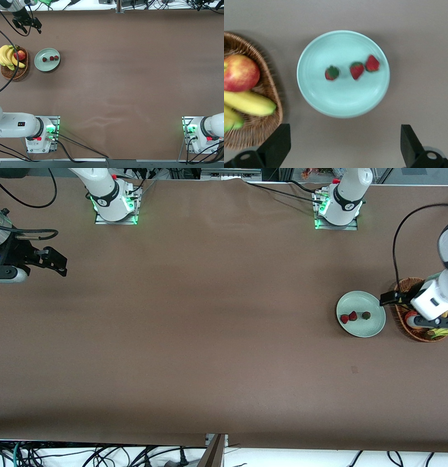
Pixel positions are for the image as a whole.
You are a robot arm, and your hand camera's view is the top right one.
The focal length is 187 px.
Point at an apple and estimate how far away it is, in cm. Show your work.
Position in the image: (236, 73)
Opposite edges: (236, 54), (236, 92)
Size in pixels = 92 - 54 = 38 px
Physical size ≈ 7.1 cm
Distance from the camera = focal length * physical size / size in pixels = 187 * 7.1 / 38 = 34.9 cm
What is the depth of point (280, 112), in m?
0.41
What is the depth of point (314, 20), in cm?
38.9
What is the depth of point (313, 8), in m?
0.38
